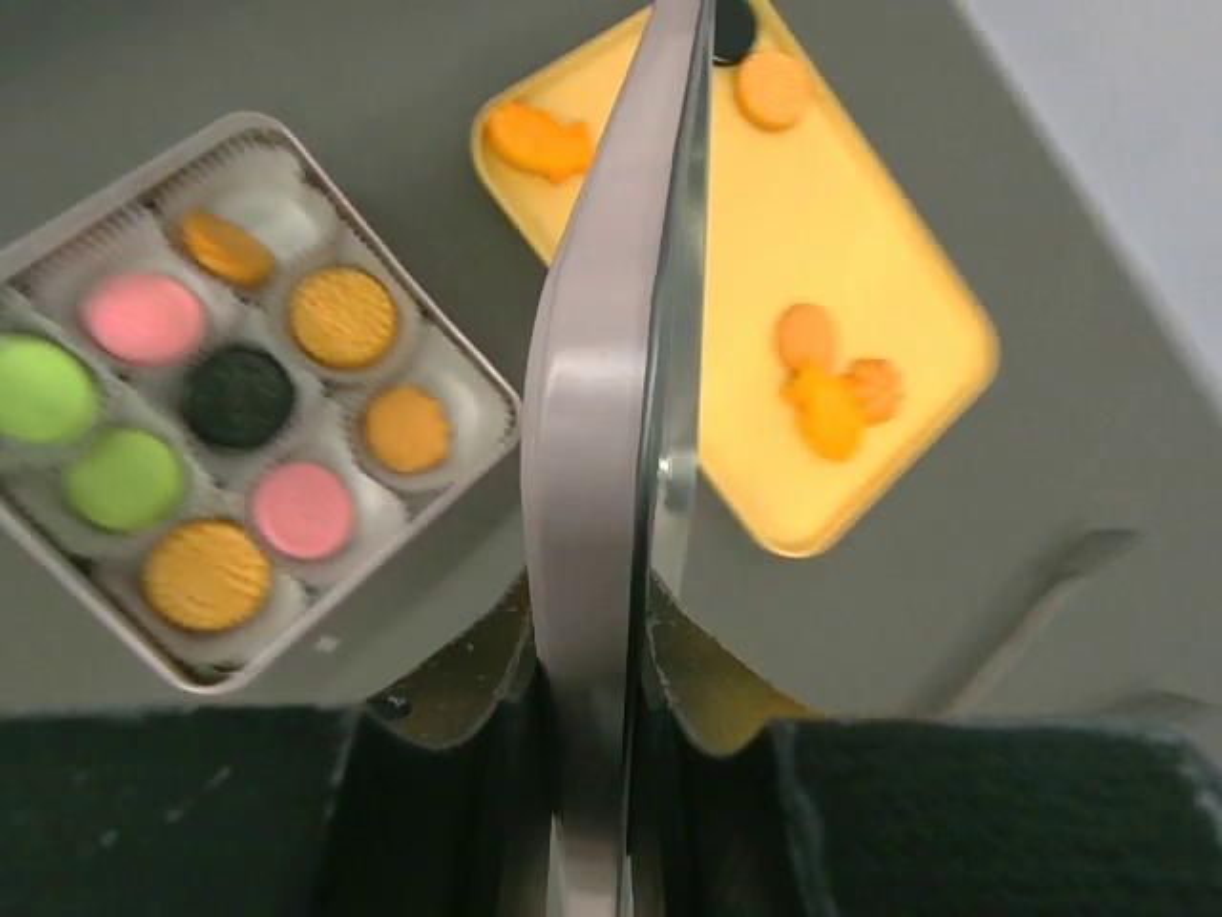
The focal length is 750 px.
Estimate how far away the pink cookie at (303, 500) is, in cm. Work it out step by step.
Real span ≈ 4.3 cm
Edge pixels: (303, 463), (303, 558)
Apparent span = 558 − 463 = 95 px
Distance = focal length × real span ÷ apparent span = 750 × 4.3 ÷ 95 = 33.9 cm
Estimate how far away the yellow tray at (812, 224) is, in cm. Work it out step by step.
Real span ≈ 25.4 cm
Edge pixels: (843, 532), (858, 133)
Apparent span = √((858 − 843)² + (532 − 133)²) = 399 px
Distance = focal length × real span ÷ apparent span = 750 × 25.4 ÷ 399 = 47.7 cm
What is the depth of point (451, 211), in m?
0.40
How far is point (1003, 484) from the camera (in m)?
0.50
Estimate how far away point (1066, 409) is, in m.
0.52
